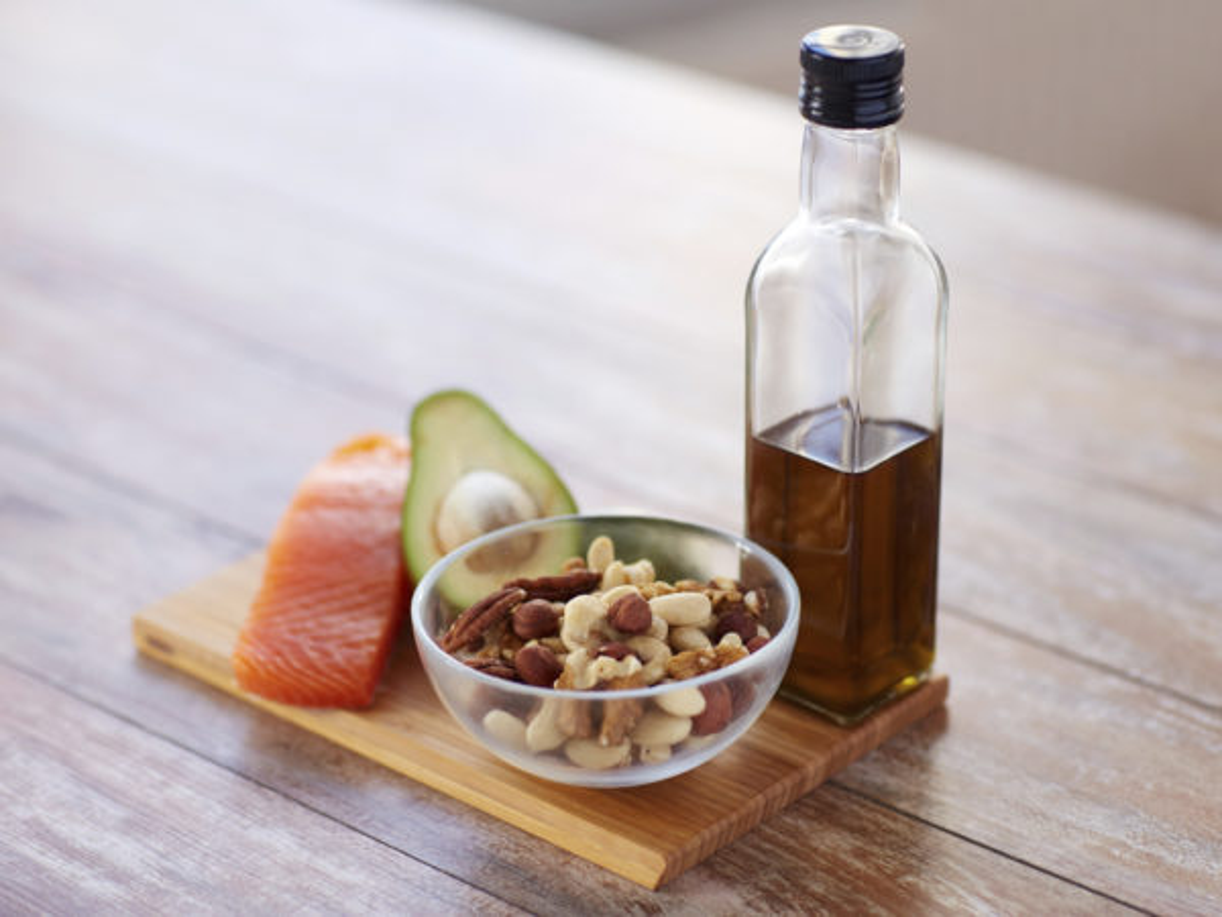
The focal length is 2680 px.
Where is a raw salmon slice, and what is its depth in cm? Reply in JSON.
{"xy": [330, 583], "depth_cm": 89.6}
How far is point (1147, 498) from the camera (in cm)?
102.8
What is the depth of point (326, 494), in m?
0.923
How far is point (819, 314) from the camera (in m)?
0.833
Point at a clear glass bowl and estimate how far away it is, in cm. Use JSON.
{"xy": [526, 704], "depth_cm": 78.9}
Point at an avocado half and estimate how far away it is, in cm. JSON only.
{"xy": [477, 496], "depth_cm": 89.1}
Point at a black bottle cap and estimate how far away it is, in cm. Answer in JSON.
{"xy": [852, 76], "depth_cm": 77.1}
